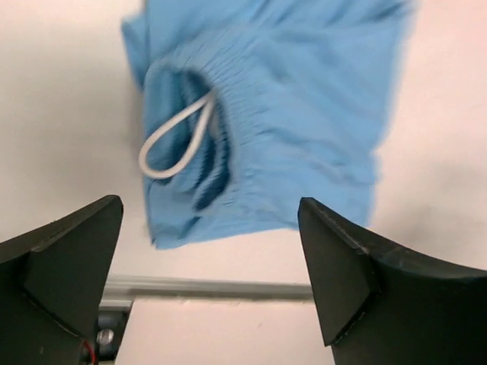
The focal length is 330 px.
find the forward offset of the rail from the fingertips along the approach axis
Measure in cm. Roughly is fine.
7 centimetres.
how far left-right is the shorts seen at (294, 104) relative to the hand
Measure in cm. Roughly is fine.
Right 8 centimetres.
